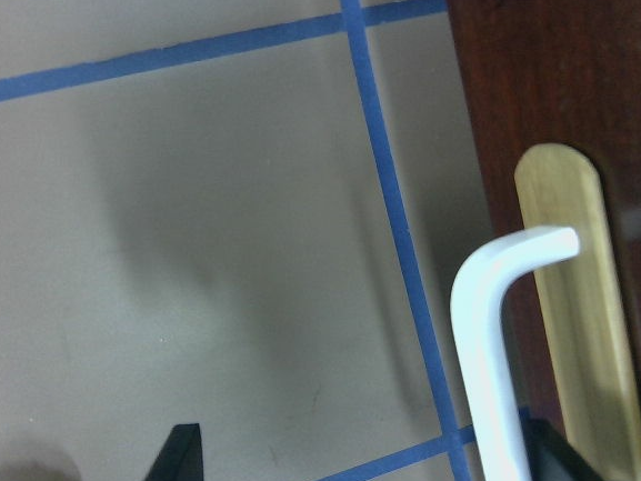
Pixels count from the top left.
How far away from the viewer does the spot at column 223, row 213 sit? 27.3 centimeters.
How far away from the viewer does the spot at column 512, row 202 sit? 16.8 centimeters.
How far away from the viewer does the spot at column 104, row 279 sit? 26.5 centimeters.
How far away from the viewer does the spot at column 400, row 66 sit? 28.4 centimeters.
How far away from the viewer does the spot at column 263, row 307 sit? 28.2 centimeters.
How far away from the viewer does the spot at column 224, row 157 sit? 27.1 centimeters.
